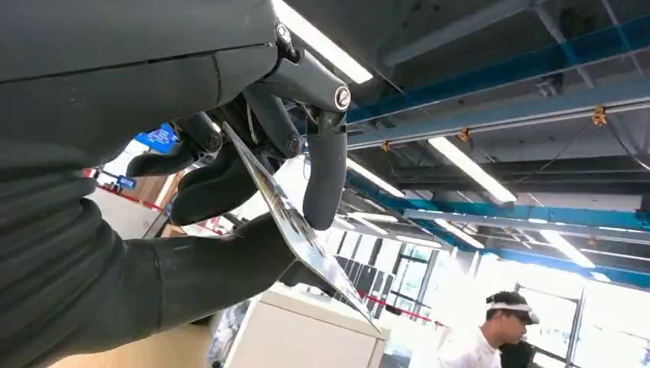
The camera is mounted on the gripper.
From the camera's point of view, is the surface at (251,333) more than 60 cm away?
No
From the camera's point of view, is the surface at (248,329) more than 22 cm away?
Yes
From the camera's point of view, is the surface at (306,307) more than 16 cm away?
Yes
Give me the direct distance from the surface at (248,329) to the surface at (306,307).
Roughly 6.6 cm
